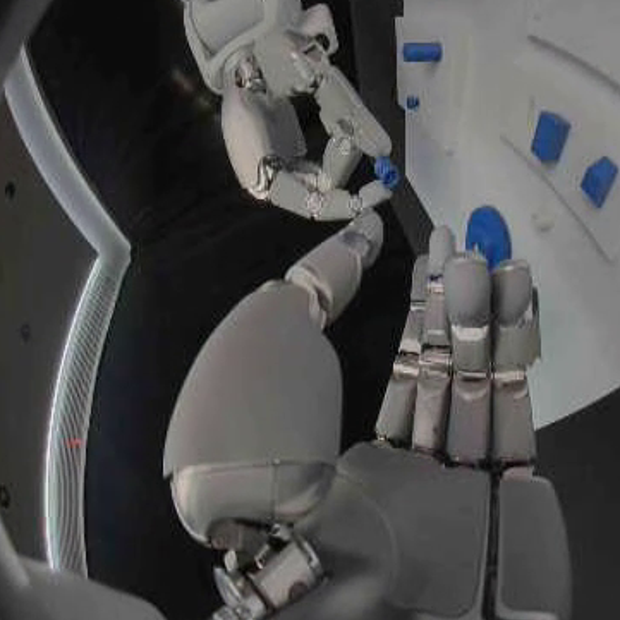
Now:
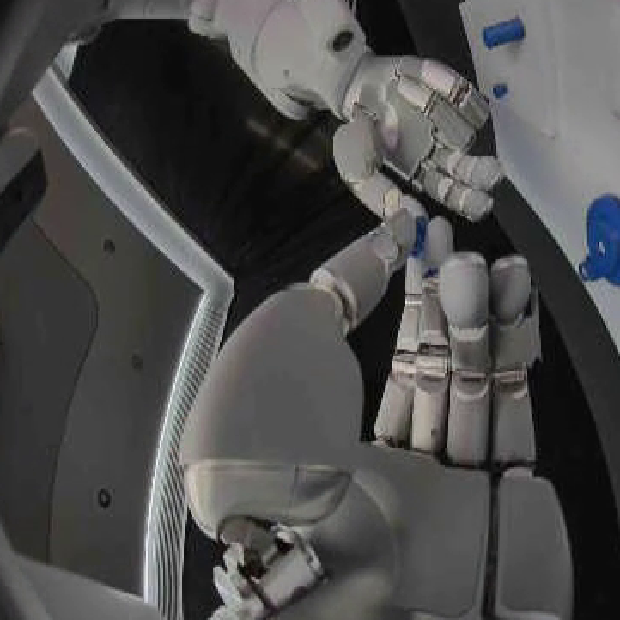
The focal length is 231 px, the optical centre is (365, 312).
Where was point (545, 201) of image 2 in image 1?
[437, 206]
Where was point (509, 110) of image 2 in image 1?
[418, 121]
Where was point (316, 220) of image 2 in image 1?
[225, 193]
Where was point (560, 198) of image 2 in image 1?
[450, 204]
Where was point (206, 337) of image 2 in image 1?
[98, 306]
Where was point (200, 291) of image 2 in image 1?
[94, 253]
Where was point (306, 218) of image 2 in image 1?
[215, 189]
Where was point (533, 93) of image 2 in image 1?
[438, 110]
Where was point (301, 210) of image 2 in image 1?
[211, 179]
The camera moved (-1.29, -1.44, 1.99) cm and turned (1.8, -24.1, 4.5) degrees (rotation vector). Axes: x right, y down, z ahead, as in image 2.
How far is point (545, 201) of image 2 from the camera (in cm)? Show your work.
Match in image 1: (437, 206)
Lens distortion: too large to triangulate
Depth by eye ≈ 22.3 cm
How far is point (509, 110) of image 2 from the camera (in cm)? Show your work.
Match in image 1: (418, 121)
Lens distortion: too large to triangulate
Depth by eye ≈ 21.4 cm
